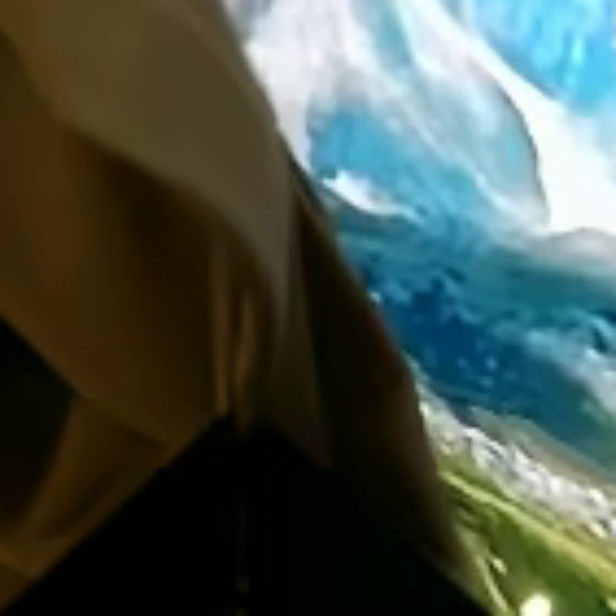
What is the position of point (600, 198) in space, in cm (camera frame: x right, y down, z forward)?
(5.1, -1.9, 18.2)

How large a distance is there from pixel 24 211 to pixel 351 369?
6.6 centimetres

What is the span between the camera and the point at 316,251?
0.586 feet

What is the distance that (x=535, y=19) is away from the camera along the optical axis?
0.179m

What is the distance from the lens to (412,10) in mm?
188

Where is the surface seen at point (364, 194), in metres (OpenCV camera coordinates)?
(0.011, -0.023, 0.202)

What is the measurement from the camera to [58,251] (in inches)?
6.99

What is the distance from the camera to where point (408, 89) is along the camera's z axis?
0.630ft

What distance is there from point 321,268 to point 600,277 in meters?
0.050

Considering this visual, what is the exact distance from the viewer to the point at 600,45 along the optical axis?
0.176 m

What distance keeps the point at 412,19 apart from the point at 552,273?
53 mm

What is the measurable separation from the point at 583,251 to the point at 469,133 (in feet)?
0.097

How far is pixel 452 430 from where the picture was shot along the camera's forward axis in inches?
8.18

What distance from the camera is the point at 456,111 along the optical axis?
0.189 m

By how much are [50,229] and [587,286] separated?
97 millimetres

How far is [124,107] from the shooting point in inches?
6.41

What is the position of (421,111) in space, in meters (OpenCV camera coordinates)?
(0.021, -0.037, 0.192)
